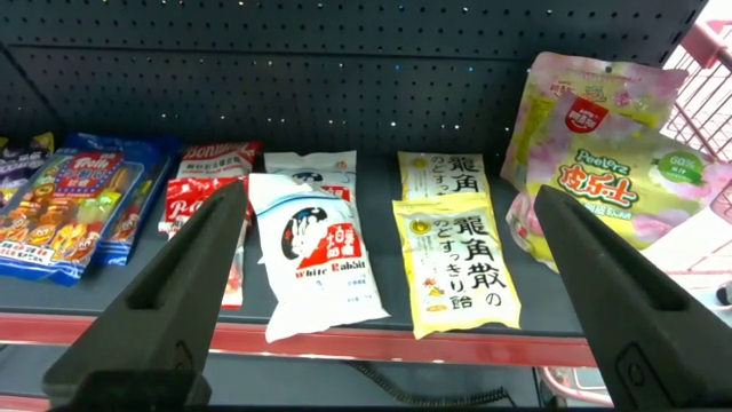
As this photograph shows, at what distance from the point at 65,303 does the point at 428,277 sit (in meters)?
0.385

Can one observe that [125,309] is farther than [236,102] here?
No

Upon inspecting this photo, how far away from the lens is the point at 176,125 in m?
0.521

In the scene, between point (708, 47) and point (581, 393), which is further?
point (581, 393)

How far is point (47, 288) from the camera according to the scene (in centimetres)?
40.4

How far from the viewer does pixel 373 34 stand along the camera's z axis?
40.5 centimetres

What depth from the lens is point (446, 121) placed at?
1.591 feet

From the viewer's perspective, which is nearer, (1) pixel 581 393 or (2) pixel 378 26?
(2) pixel 378 26

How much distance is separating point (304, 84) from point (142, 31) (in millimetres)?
188

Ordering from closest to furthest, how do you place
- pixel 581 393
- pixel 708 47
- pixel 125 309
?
1. pixel 125 309
2. pixel 708 47
3. pixel 581 393

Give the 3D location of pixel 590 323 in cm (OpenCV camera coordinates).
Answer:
(5.9, 2.9, 9.7)

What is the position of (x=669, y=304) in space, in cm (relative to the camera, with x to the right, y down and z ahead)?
(6.8, 2.0, 8.2)

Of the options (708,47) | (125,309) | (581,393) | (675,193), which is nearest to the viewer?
(125,309)

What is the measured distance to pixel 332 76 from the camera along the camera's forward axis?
1.463 ft

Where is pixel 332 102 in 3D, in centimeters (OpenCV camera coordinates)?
(-4.1, -13.9, 47.4)

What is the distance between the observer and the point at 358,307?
371mm

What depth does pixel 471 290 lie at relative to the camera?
1.267 ft

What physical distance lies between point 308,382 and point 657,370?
0.694m

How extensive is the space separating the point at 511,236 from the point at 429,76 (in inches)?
8.43

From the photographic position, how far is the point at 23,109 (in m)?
0.520

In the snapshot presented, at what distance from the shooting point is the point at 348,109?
1.580 ft

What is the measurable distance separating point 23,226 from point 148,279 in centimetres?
48.3
